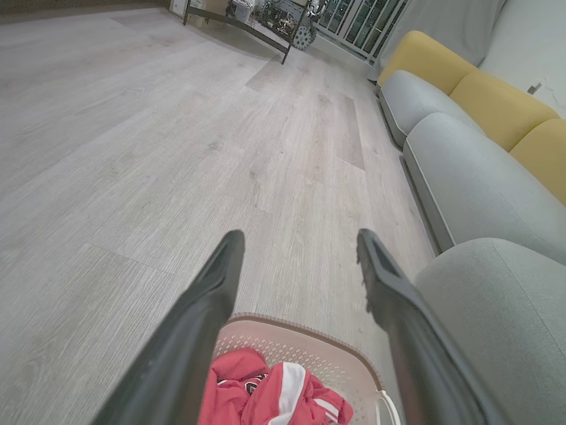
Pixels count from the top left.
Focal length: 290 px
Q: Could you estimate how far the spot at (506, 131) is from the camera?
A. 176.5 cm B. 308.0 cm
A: A.
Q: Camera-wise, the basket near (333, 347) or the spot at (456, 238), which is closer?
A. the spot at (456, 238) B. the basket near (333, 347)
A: B.
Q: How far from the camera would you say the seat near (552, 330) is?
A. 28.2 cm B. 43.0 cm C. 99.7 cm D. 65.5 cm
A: B.
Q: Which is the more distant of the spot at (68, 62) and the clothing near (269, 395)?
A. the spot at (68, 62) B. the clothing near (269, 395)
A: A.
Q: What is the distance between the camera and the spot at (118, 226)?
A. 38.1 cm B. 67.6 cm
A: B.
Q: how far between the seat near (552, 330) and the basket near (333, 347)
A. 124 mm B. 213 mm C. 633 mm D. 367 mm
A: D.
